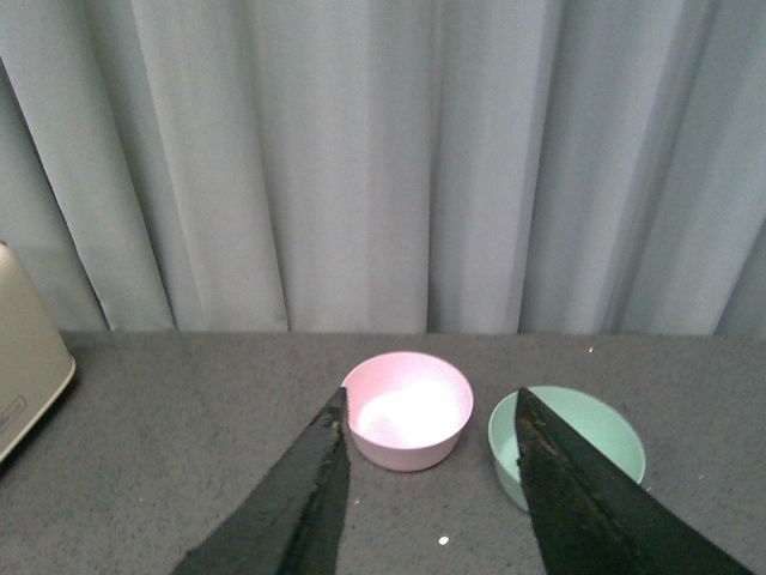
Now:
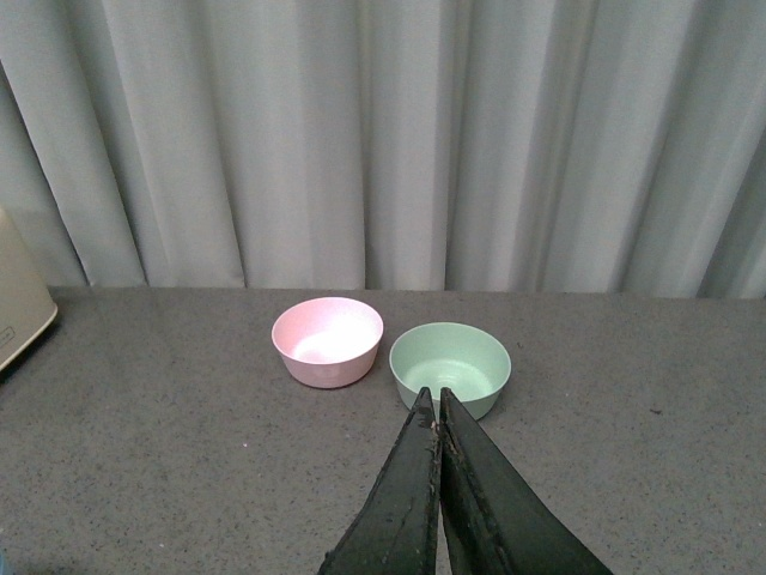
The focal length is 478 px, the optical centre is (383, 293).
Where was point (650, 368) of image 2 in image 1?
out of view
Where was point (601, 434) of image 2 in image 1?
[764, 540]
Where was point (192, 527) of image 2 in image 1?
out of view
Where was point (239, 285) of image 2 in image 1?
[282, 329]
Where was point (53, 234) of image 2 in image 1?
[68, 272]
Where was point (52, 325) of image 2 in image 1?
[69, 385]
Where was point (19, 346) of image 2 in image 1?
[31, 416]
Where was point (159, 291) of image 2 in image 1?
[190, 337]
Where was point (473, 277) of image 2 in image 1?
[549, 315]
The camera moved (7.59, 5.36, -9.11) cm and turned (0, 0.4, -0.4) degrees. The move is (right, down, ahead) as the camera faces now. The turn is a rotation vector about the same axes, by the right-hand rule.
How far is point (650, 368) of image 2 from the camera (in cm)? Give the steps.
Match in image 1: out of view, so can't triangulate
Depth by eye ≈ 53.0 cm
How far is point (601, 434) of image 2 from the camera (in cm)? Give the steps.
Match in image 1: (764, 540)
Lens distortion: small
With the camera's turn undone = (764, 540) rotated by (0, -0.4, 0.4) degrees = (757, 541)
Parallax in x = 757 - 601 = 156 px
Pixels from centre = 757 - 383 = 374 px
Depth = (focal length · move right - pixels from centre · move ahead) / parallax = (478 · 7.59 - 374 · (-9.11)) / 156 = (3628.02 - (-3407.14)) / 156 = 7035.16 / 156 = 45.1 cm
